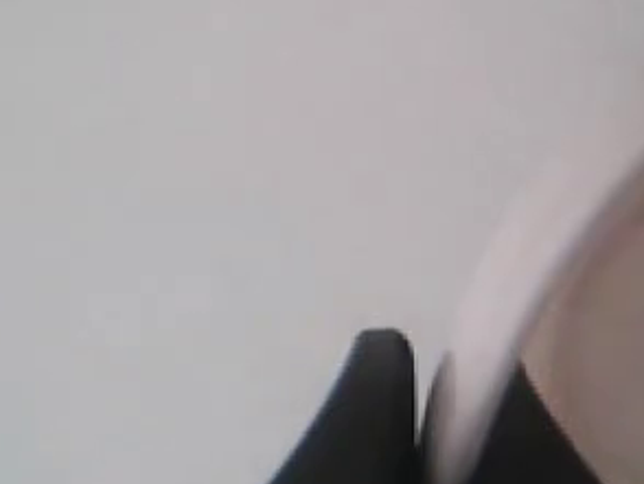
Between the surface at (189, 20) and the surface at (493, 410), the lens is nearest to the surface at (493, 410).
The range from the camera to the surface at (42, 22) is 39.5cm.
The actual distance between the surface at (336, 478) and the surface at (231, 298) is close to 26.8cm.
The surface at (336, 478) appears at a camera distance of 8.8cm.
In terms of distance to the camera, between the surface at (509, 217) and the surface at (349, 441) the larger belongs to the surface at (509, 217).
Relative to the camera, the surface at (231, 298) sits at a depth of 35.4cm.
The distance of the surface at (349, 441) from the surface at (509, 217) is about 24.3cm.
